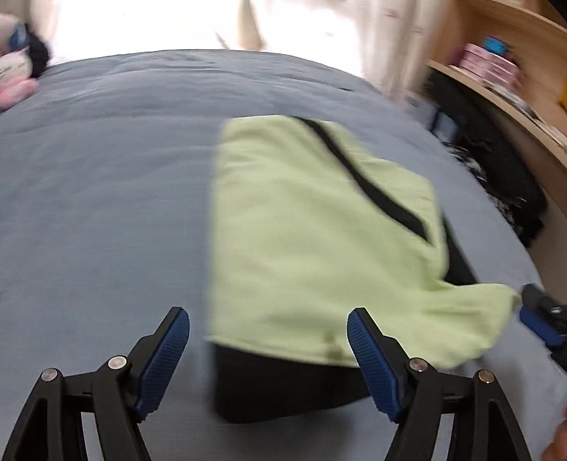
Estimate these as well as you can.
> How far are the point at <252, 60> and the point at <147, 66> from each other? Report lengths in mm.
About 366 millimetres.
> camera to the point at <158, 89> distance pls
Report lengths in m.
Around 0.44 metres.
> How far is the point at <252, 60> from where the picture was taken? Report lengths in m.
Looks like 0.77 metres.
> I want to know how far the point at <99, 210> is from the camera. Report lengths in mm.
The camera is 201 millimetres from the point at <99, 210>.
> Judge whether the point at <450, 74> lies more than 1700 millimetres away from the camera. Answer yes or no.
no
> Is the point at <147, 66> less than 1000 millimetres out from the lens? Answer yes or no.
yes
